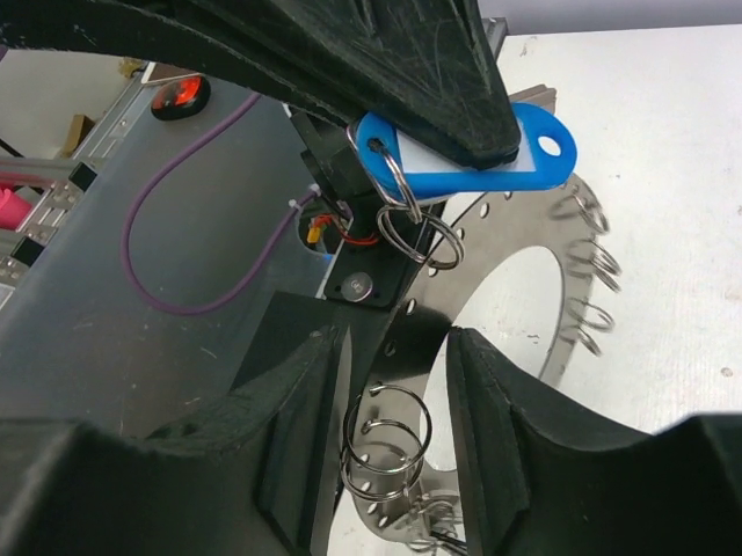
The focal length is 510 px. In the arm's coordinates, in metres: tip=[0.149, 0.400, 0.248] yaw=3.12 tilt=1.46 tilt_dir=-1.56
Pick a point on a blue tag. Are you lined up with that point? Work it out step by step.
Blue tag: pixel (538, 170)
Going straight down, the gripper lands at: (499, 489)
Error right in the picture ≈ 0.046 m
Error up in the picture ≈ 0.011 m
Picture right, in the arm's axes = (cos(yaw), sin(yaw)) = (cos(3.12), sin(3.12)) = (-1.000, 0.022)
Picture up, in the arm's axes = (-sin(yaw), cos(yaw)) = (-0.022, -1.000)
Move = error right × picture right + error up × picture up = 0.046 × (-1.000, 0.022) + 0.011 × (-0.022, -1.000) = (-0.046, -0.010) m
Goal = tip + move = (0.149, 0.400) + (-0.046, -0.010) = (0.103, 0.390) m
Distance to move = √((-0.046)² + (-0.010)²) = 0.047 m
Lined up (within 0.02 m)? 0.047 ≥ 0.02, so no
